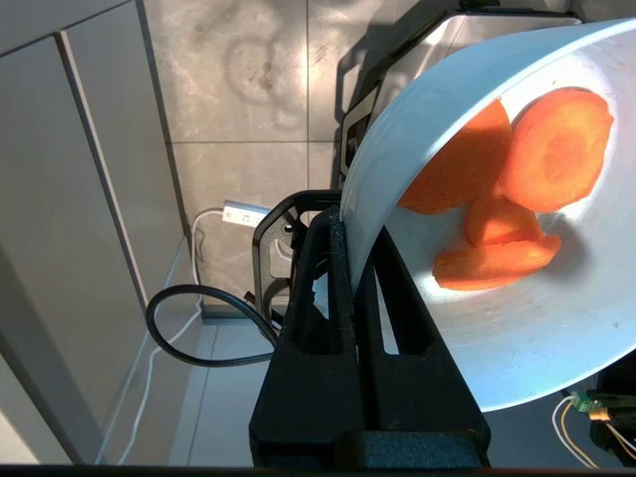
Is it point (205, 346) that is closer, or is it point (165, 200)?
point (165, 200)

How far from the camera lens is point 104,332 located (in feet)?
2.382

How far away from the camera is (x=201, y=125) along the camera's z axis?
1.130m

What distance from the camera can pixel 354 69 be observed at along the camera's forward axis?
1.058 meters

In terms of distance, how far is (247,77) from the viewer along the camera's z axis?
106.2 cm

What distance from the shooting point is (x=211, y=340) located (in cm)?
136.9

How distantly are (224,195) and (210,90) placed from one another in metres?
0.302

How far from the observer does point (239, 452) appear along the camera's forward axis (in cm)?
107.0

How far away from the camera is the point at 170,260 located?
3.584 ft

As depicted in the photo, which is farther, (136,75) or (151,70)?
(151,70)

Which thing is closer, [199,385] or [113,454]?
[113,454]

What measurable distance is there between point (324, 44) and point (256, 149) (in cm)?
32.2

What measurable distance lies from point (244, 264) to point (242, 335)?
0.234 metres

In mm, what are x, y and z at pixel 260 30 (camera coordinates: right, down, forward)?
(-135, -488, 1007)

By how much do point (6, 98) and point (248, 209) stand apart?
2.583 feet

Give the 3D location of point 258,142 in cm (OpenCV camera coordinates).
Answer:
(-16.1, -26.0, 116.1)

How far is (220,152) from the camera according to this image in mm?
1176
